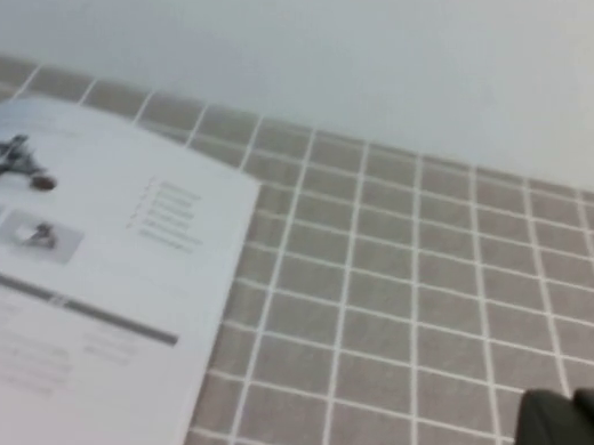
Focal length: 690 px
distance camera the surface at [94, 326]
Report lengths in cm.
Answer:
About 37.1 cm.
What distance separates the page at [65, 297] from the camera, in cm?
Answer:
That's 37.9 cm.
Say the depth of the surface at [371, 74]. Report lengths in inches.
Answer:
23.4 in or so.
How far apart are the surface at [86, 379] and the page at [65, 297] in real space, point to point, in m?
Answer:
Just about 0.055 m.
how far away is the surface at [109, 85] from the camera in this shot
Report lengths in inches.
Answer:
Estimated at 23.8 in.
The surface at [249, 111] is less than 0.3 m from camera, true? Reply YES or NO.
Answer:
NO.
